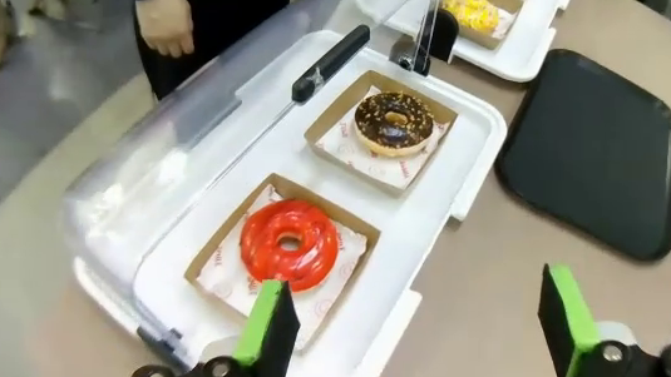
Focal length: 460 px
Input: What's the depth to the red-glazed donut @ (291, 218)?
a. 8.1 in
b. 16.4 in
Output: b. 16.4 in
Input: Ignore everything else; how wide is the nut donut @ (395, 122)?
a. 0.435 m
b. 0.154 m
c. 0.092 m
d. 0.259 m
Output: c. 0.092 m
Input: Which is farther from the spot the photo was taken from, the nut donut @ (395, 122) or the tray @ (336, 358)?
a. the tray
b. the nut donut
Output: b. the nut donut
